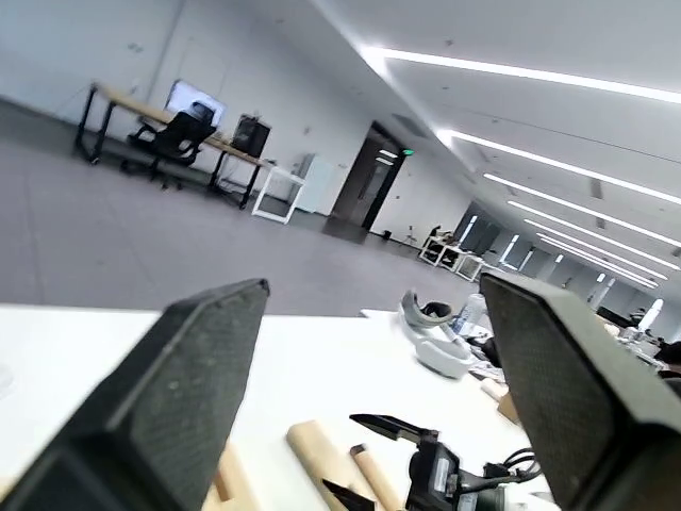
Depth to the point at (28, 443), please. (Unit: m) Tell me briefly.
The distance between the lens and the point at (28, 443) is 0.273 meters.
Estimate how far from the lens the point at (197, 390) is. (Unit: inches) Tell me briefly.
The camera sees the point at (197, 390) at a depth of 2.5 inches.
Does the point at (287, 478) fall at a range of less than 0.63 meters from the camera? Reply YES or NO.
YES
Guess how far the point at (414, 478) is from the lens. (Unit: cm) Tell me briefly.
Looking through the camera, the point at (414, 478) is about 33.1 centimeters away.
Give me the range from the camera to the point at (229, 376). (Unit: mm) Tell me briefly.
From the lens, the point at (229, 376) is about 74 millimeters away.
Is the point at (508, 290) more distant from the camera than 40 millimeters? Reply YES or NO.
YES
